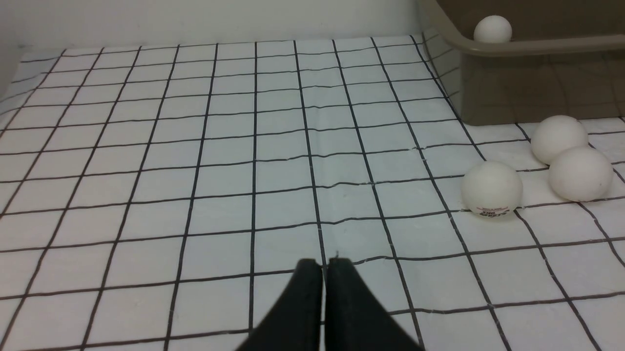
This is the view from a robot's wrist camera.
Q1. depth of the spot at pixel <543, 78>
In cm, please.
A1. 37.2

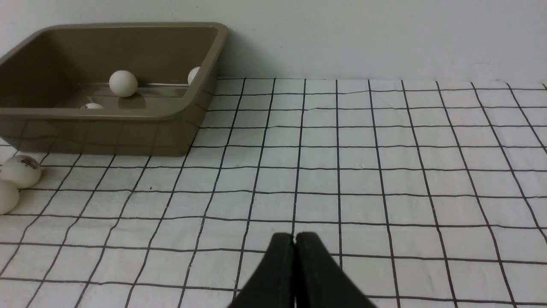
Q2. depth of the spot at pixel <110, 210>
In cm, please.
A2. 43.7

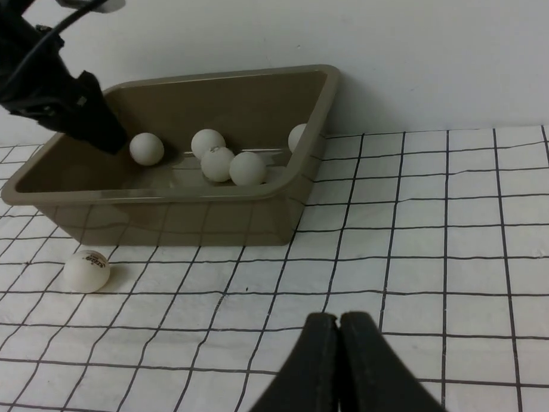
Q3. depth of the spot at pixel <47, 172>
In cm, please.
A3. 58.9

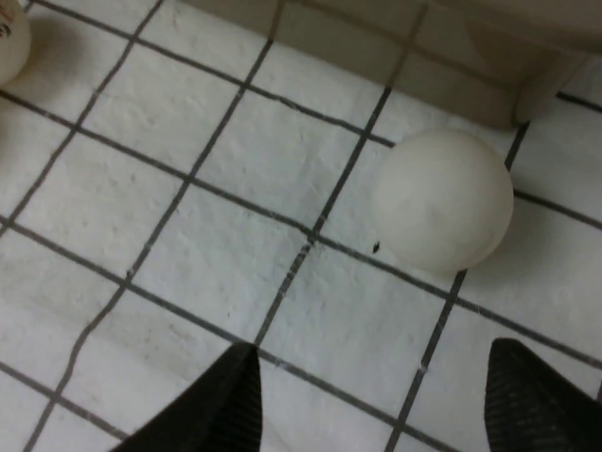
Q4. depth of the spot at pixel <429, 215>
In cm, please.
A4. 14.6

